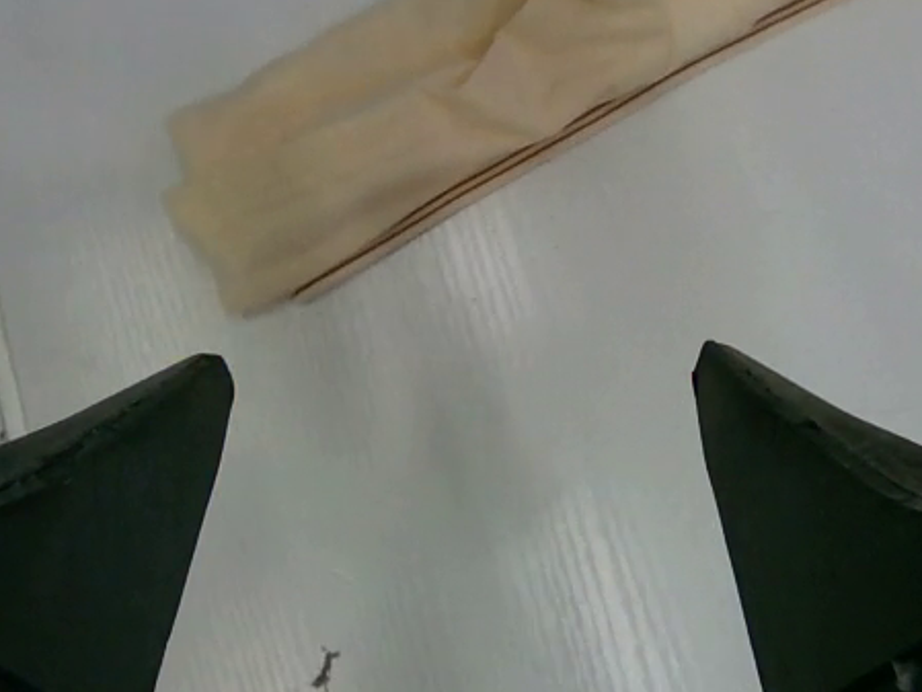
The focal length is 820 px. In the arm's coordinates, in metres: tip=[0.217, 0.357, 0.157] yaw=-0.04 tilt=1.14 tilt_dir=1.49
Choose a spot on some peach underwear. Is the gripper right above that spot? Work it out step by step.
Peach underwear: at (588, 11)
Spot straight below the gripper: (436, 420)
Error right in the picture ≈ 0.051 m
Error up in the picture ≈ 0.140 m
Picture right, in the arm's axes = (cos(yaw), sin(yaw)) = (cos(-0.04), sin(-0.04)) = (0.999, -0.040)
Picture up, in the arm's axes = (-sin(yaw), cos(yaw)) = (0.040, 0.999)
Move = error right * picture right + error up * picture up = 0.051 * (0.999, -0.040) + 0.140 * (0.040, 0.999) = (0.057, 0.138) m
Target = tip + move = (0.217, 0.357) + (0.057, 0.138) = (0.274, 0.495) m
Distance to move = sqrt(0.057^2 + 0.138^2) = 0.149 m
Lined up (within 0.02 m)? 0.149 >= 0.02, so no
